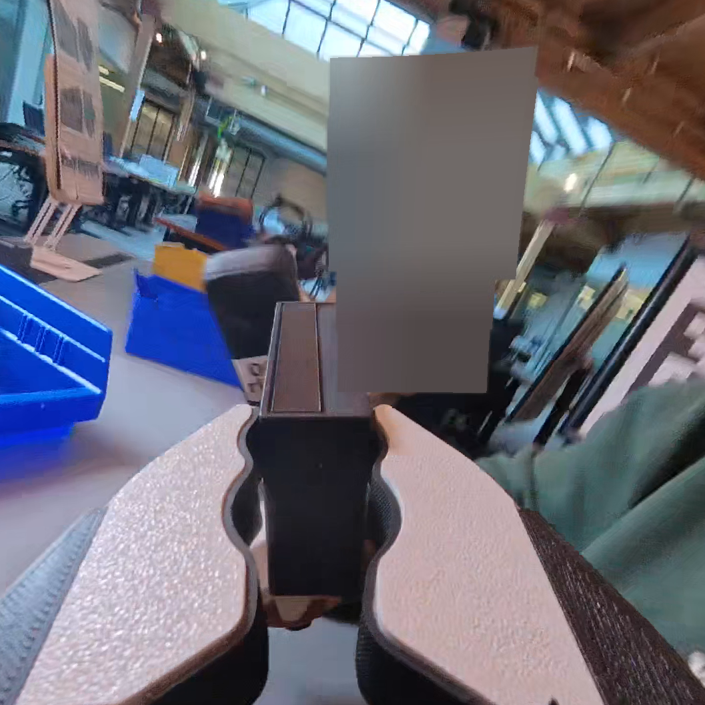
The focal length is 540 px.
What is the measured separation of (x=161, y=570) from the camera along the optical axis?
0.07 metres

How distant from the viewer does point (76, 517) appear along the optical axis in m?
0.35

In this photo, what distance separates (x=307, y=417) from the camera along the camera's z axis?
0.11 meters

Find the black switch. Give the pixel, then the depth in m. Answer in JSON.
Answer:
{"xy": [309, 477], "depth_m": 0.115}

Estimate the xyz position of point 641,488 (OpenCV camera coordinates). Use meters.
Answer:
(0.186, 0.096, 0.352)

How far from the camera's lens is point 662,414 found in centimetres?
37.9

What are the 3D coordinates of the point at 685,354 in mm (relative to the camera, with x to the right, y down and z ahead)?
(429, 21, 748)

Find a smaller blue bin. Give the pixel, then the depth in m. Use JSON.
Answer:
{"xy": [173, 325], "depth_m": 0.821}

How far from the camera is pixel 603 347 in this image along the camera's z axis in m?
1.84

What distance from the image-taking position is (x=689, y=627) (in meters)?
0.23

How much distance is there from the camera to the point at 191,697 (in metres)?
0.06

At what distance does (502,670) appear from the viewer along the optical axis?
62 mm
